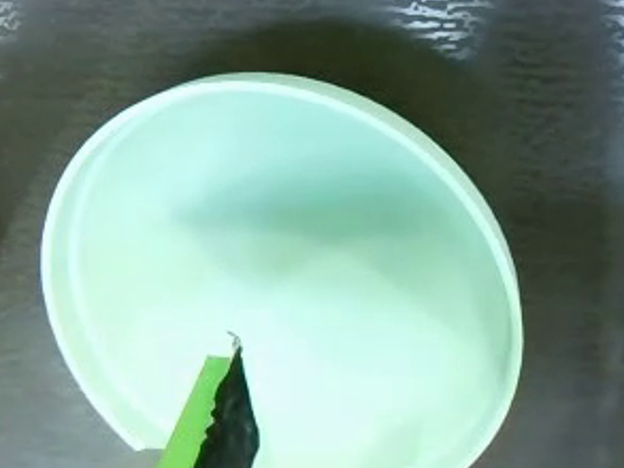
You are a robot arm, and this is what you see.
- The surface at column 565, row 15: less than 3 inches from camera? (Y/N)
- N
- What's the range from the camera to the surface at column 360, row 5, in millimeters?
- approximately 190 millimeters
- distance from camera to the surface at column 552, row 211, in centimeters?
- approximately 19.9 centimeters
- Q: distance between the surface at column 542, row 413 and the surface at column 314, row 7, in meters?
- approximately 0.138 meters
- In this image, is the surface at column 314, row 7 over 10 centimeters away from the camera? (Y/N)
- Y
